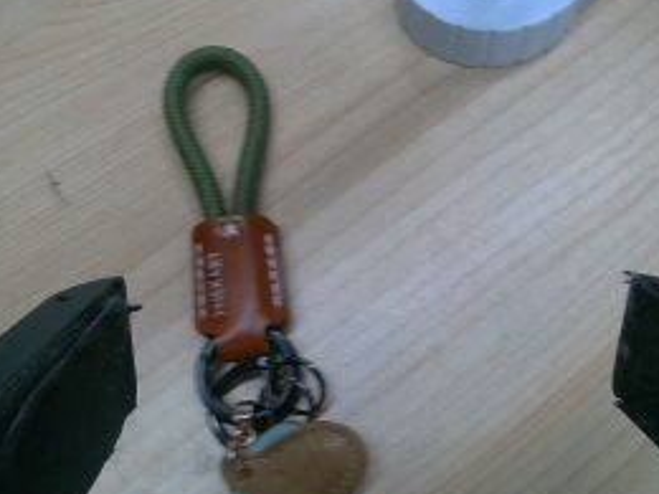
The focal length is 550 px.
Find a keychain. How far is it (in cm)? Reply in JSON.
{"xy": [292, 464], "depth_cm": 12.9}
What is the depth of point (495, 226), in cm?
15.6
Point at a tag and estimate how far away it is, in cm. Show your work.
Position in the image: (242, 300)
Endpoints: (237, 216), (244, 357)
Span in the image = sqrt((244 - 237)^2 + (357 - 216)^2) = 141 px
Physical span: about 3.9 cm
Depth = focal length * physical span / span in the image = 550 * 3.9 / 141 = 15.2 cm
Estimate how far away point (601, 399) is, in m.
0.138
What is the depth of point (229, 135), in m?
0.176
